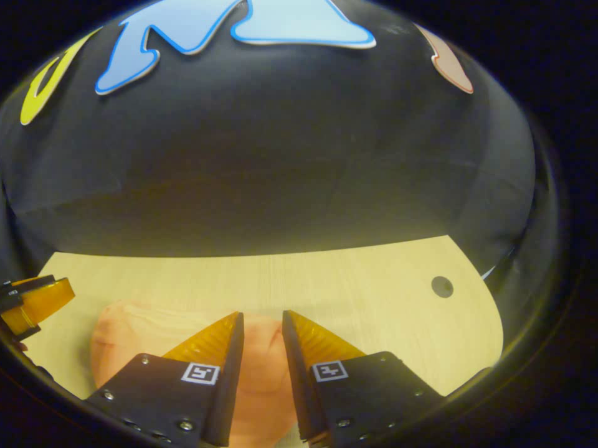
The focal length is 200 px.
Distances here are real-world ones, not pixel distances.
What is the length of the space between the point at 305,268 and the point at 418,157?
0.938 ft

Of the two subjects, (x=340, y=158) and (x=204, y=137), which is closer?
(x=204, y=137)

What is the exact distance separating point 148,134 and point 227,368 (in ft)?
0.979

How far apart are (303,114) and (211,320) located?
341 millimetres

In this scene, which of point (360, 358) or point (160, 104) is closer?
point (360, 358)

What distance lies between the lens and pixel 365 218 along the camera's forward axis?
1.105ft

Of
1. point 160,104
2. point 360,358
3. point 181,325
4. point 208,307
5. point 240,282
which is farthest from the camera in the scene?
point 240,282

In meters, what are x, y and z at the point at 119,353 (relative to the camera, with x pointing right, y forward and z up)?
(-0.255, 0.140, -0.227)

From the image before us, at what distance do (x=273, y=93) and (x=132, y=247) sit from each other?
43.2 centimetres

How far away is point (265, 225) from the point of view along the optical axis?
326 mm

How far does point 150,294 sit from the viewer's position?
259mm

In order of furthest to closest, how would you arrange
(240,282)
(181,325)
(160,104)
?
1. (240,282)
2. (181,325)
3. (160,104)

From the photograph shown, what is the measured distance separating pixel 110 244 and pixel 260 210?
0.377 meters

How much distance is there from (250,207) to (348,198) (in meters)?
0.154

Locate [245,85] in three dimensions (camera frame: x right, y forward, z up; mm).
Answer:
(-51, 171, 184)

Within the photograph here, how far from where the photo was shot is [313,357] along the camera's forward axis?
8.1cm

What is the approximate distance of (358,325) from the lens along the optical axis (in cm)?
24.3

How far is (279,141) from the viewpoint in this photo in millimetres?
229

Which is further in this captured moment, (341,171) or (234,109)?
(341,171)

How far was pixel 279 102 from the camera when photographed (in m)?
0.193

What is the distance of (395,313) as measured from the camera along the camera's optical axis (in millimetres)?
253

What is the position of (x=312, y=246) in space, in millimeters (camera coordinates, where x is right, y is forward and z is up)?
(26, 375, -49)

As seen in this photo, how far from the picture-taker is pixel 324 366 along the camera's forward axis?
6.6 cm
